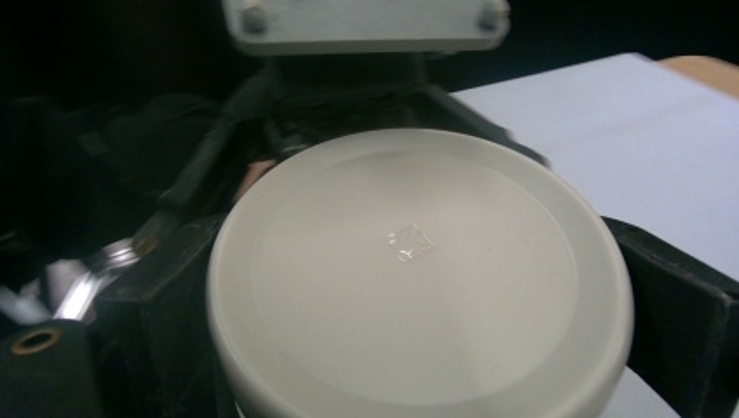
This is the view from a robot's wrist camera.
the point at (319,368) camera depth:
59 millimetres
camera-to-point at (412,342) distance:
62 millimetres
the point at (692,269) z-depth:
64 millimetres
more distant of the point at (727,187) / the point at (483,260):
The point at (727,187)
